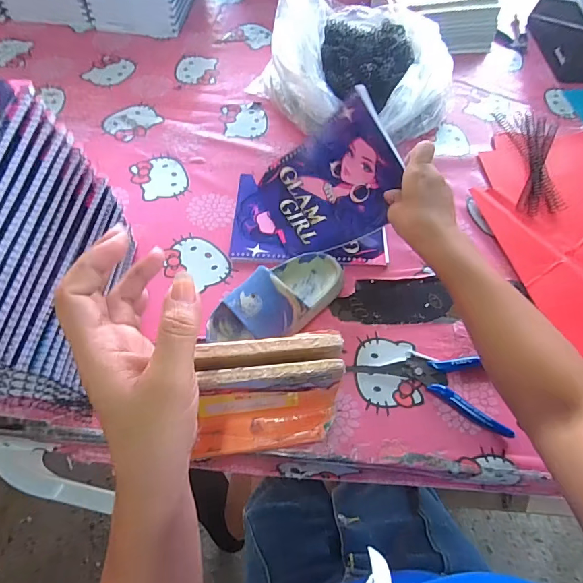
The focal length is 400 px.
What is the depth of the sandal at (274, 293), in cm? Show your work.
Edges: (210, 316), (344, 284)
Real size ~ 15.3 cm
Size in the image = sqrt((344 - 210)**2 + (316 - 284)**2) = 138 px
Depth = focal length * real size / size in the image = 400 * 15.3 / 138 = 44.3 cm
